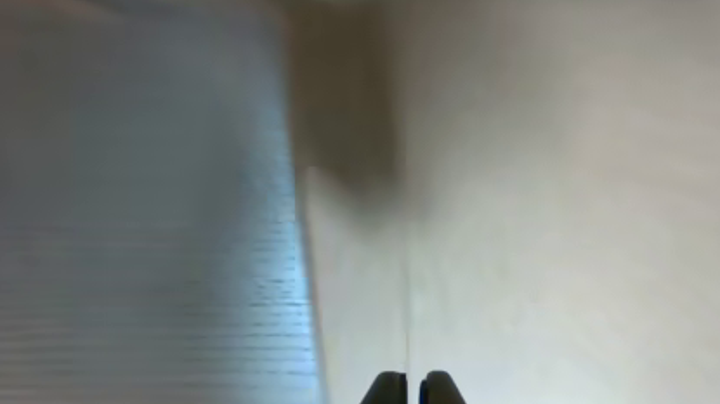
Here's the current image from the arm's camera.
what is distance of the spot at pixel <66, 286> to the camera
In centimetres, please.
Somewhere near 24.0 centimetres.
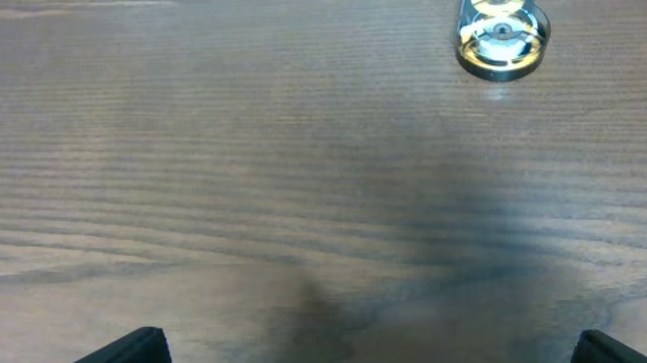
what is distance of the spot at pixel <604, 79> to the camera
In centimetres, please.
Somewhere near 20.3 centimetres.
